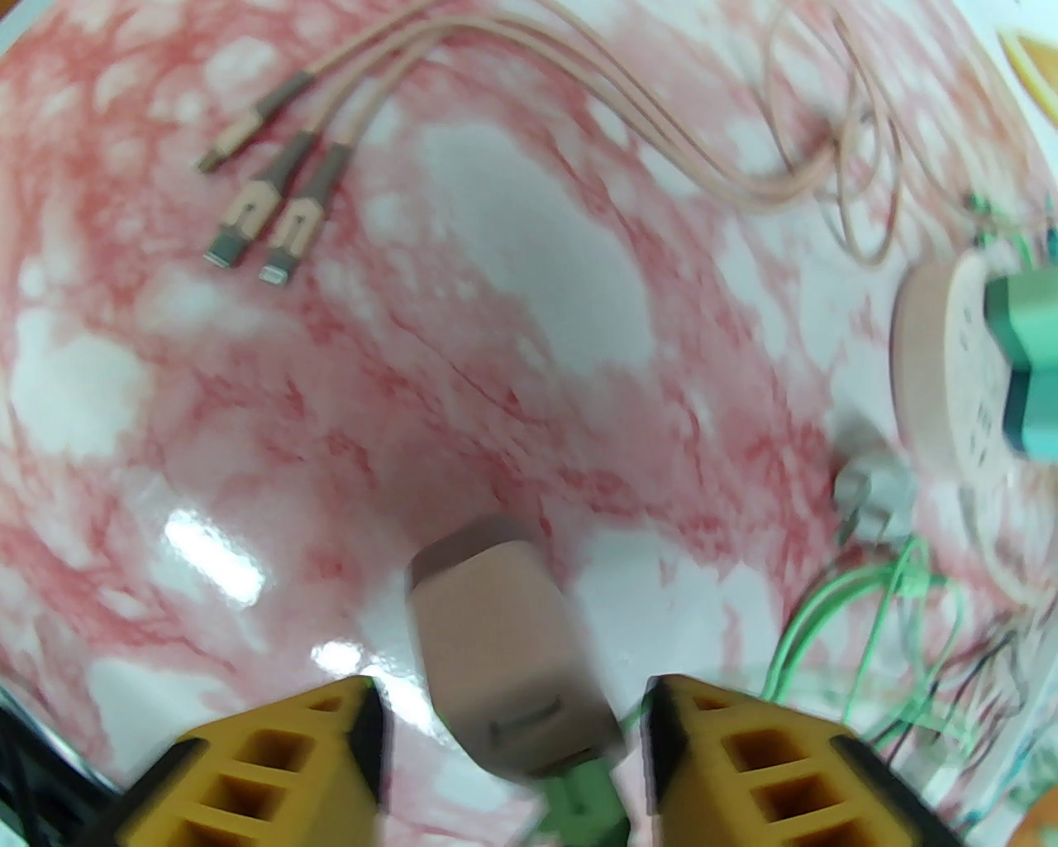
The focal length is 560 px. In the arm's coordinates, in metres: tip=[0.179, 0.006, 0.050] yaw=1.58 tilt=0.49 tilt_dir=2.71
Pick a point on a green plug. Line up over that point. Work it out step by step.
Green plug: at (582, 783)
Spot straight below the gripper: (484, 684)
Error right in the picture ≈ 0.009 m
Error up in the picture ≈ -0.007 m
Picture right, in the arm's axes = (cos(yaw), sin(yaw)) = (cos(1.58), sin(1.58)) = (-0.009, 1.000)
Picture up, in the arm's axes = (-sin(yaw), cos(yaw)) = (-1.000, -0.009)
Move = error right × picture right + error up × picture up = 0.009 × (-0.009, 1.000) + (-0.007) × (-1.000, -0.009) = (0.007, 0.009) m
New position = tip + move = (0.179, 0.006) + (0.007, 0.009) = (0.186, 0.015) m
Length of the move = √(0.007² + 0.009²) = 0.011 m
Lined up to begin with (within 0.02 m)? 0.011 < 0.02, so yes
